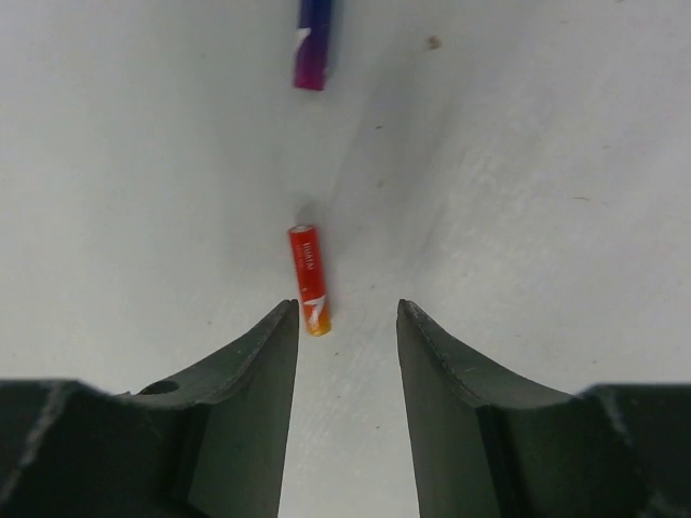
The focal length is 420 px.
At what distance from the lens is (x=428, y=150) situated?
145 mm

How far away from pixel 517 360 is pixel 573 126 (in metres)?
0.095

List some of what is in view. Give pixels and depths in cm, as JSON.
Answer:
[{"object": "red battery", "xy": [307, 278], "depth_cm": 15.8}, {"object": "dark blue battery", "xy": [314, 41], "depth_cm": 12.7}]

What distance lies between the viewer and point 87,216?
0.162 metres

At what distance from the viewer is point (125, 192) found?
157 millimetres

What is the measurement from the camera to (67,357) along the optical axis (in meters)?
0.191

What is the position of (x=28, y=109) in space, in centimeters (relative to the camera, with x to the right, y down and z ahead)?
(-11.4, -5.4, 14.8)

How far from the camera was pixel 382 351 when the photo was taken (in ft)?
0.588

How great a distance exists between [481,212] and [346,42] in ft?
0.242

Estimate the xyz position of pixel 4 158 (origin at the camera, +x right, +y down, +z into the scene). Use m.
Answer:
(-0.128, -0.039, 0.155)

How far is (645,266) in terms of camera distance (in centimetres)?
15.7

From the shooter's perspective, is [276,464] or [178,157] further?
[178,157]

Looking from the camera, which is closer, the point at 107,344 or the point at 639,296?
the point at 639,296

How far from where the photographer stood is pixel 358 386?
18.7 centimetres

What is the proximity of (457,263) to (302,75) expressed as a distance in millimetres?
87

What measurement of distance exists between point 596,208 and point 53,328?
0.747 ft

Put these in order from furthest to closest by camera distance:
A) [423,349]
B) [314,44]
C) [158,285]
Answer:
[158,285], [314,44], [423,349]

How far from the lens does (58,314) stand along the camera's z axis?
18.2 centimetres
